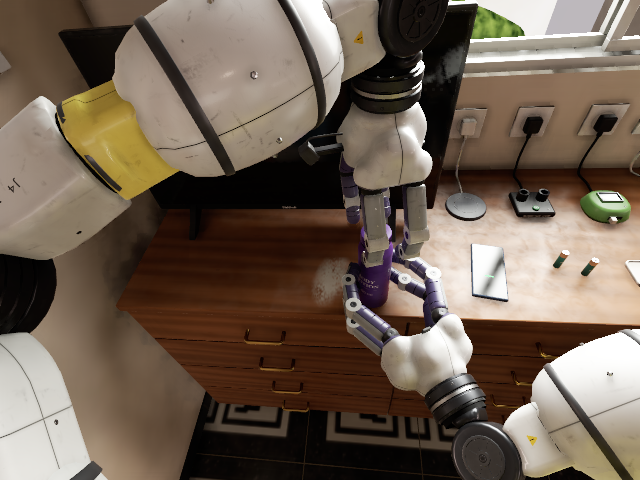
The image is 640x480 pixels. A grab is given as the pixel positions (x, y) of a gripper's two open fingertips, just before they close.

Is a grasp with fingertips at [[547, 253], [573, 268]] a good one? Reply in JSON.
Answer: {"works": true}

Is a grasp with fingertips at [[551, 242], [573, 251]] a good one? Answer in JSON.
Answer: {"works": false, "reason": "misses"}

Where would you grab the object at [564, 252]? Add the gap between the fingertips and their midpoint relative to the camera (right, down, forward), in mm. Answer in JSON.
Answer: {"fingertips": [[550, 255], [569, 266]], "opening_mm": 41, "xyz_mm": [525, 46, 744]}

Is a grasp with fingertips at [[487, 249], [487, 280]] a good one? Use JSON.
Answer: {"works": false, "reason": "too_narrow"}

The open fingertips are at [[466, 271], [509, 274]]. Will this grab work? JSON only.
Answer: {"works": true}

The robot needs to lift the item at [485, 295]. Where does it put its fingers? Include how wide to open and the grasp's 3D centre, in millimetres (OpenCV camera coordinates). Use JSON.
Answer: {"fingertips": [[466, 267], [509, 274]], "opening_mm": 90, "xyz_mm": [377, 70, 764]}

